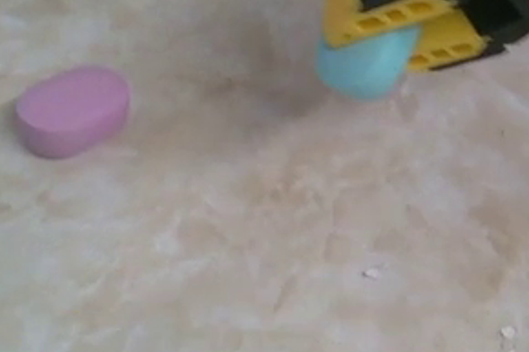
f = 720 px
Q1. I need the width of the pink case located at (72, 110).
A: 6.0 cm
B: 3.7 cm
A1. A: 6.0 cm

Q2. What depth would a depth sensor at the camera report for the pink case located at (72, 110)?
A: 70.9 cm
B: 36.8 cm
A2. B: 36.8 cm

